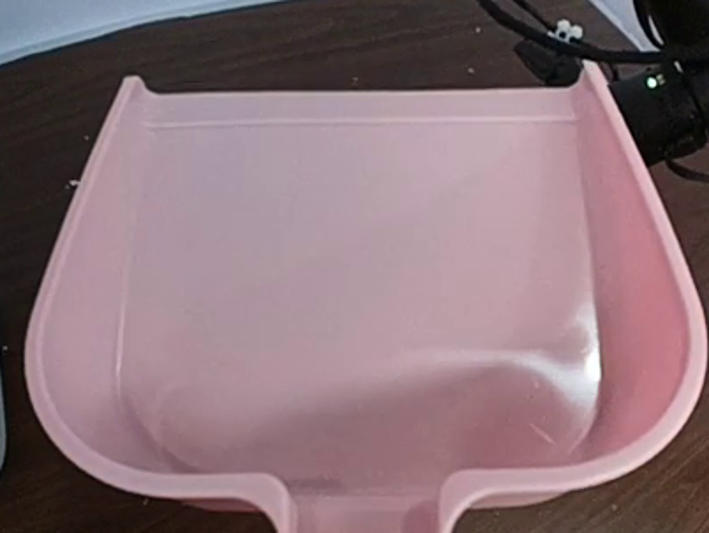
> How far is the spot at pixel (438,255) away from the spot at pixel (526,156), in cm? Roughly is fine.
4cm.
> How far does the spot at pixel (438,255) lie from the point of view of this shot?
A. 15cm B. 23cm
A.
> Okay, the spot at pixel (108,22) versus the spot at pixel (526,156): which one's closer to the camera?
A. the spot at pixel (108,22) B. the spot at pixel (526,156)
B.
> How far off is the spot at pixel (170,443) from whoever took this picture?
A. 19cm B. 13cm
B.
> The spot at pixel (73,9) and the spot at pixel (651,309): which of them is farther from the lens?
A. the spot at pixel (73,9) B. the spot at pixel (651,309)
A.
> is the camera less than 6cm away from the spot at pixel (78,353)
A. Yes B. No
B.
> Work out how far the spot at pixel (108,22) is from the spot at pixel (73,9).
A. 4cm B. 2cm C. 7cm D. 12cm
A.
